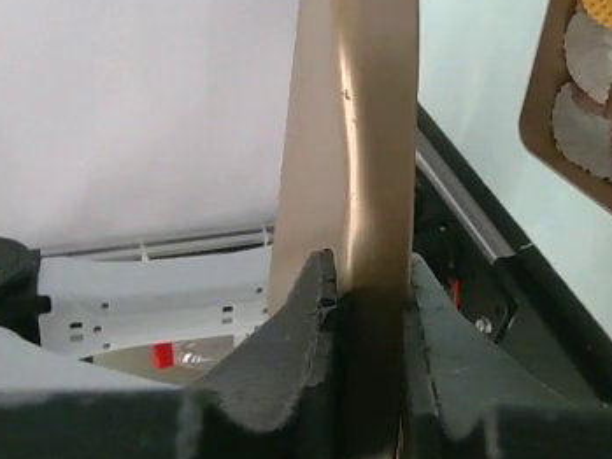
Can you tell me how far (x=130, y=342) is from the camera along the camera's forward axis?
51.4 cm

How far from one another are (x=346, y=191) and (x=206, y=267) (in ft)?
1.402

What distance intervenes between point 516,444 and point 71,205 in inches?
33.70

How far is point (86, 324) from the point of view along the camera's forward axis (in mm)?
495

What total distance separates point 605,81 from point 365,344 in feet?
1.157

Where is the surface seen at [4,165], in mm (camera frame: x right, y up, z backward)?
(-326, 71, -777)

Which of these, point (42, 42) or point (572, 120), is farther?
point (42, 42)

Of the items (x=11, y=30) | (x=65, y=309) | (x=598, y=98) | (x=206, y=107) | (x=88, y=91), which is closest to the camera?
(x=598, y=98)

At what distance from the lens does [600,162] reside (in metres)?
0.405

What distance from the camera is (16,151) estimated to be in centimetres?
76.9

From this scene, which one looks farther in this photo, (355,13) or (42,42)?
(42,42)

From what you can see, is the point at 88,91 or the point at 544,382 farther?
the point at 88,91

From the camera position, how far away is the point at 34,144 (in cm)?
76.9

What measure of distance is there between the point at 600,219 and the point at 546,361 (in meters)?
0.128

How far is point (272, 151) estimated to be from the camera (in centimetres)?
88.6

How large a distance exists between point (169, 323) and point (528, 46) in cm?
33.4

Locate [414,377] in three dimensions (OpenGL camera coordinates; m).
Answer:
(0.013, -0.018, -0.082)

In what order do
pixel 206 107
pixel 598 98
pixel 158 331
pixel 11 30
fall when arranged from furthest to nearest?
pixel 206 107, pixel 11 30, pixel 158 331, pixel 598 98

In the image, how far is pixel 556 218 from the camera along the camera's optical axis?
1.594 ft

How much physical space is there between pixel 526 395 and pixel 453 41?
21.60 inches

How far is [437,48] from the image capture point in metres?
0.604

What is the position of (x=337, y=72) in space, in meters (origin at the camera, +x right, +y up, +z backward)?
(0.005, 0.024, -0.103)

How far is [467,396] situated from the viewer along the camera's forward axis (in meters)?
0.072
